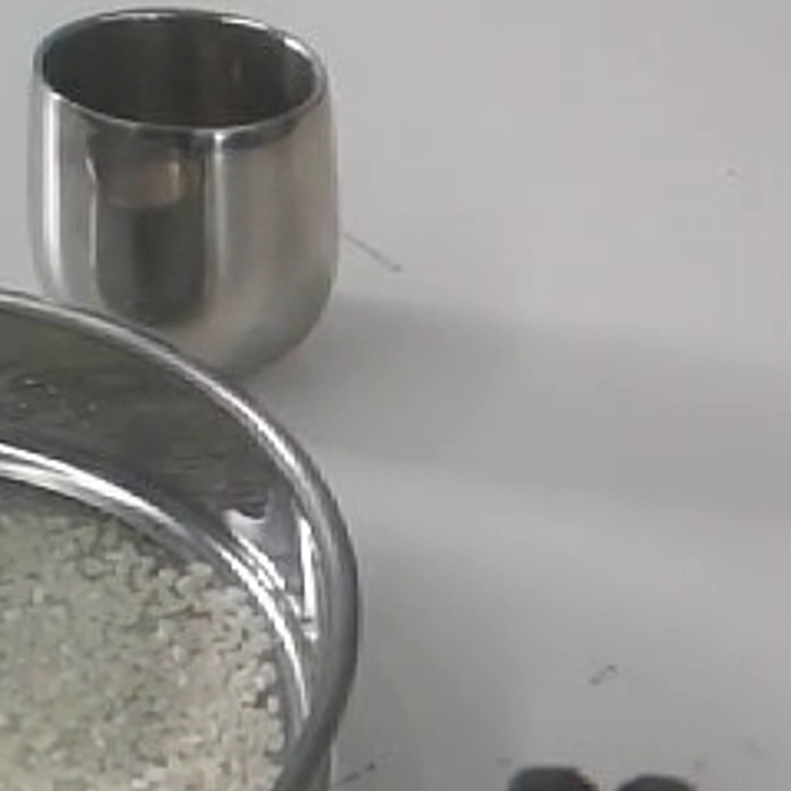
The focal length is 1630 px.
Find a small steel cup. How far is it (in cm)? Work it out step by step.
Location: (163, 91)
Opposite edges: (31, 191), (335, 191)
Apparent size = 335 - 31 = 304 px
Physical size ≈ 7.2 cm
Distance = focal length * physical size / apparent size = 1630 * 7.2 / 304 = 38.6 cm
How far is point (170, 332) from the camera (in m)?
0.397
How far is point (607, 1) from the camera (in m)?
0.684
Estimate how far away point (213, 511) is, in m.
0.362
